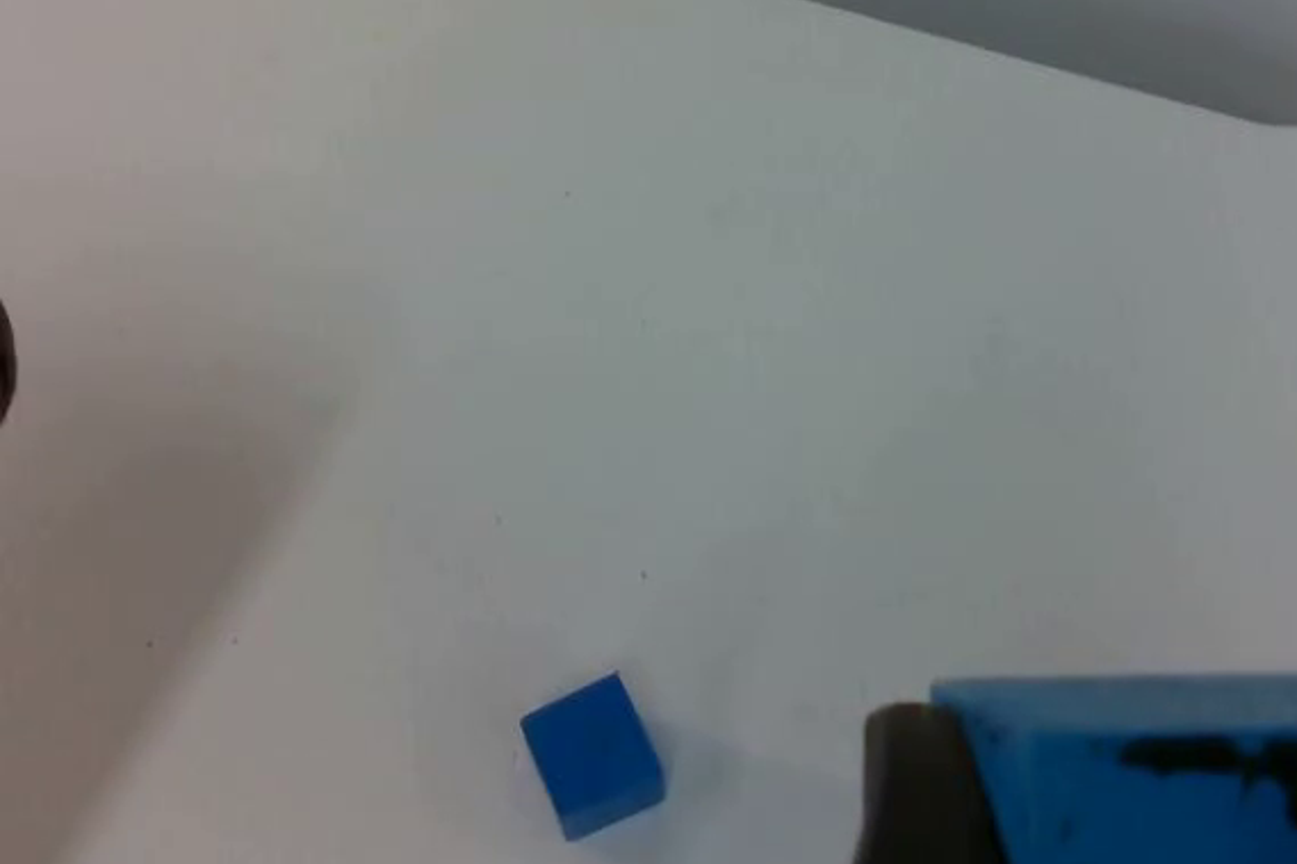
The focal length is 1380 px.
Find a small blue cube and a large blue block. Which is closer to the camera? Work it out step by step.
Small blue cube: pixel (593, 753), depth ≈ 36.2 cm
Large blue block: pixel (1209, 801), depth ≈ 8.3 cm
Comparison: 8.3 < 36.2
Closer to the camera: large blue block
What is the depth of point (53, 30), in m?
0.529
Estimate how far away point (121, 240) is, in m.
0.480
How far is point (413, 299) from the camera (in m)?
0.469
